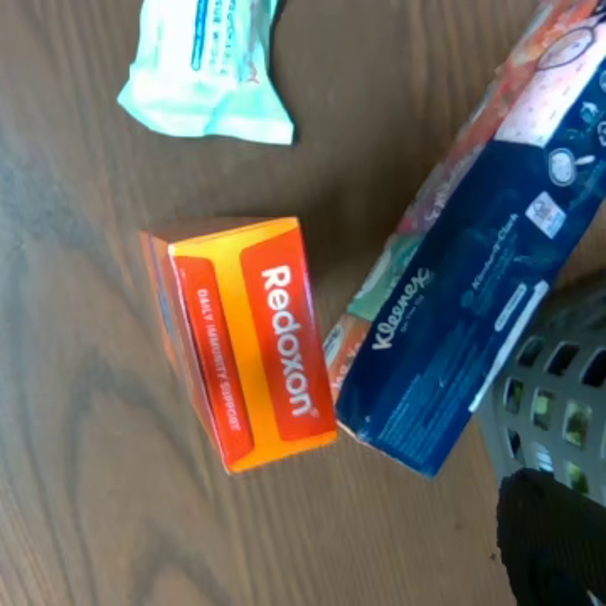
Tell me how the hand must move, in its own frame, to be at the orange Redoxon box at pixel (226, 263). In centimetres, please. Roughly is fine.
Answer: 0 left / 2 up / 7 forward
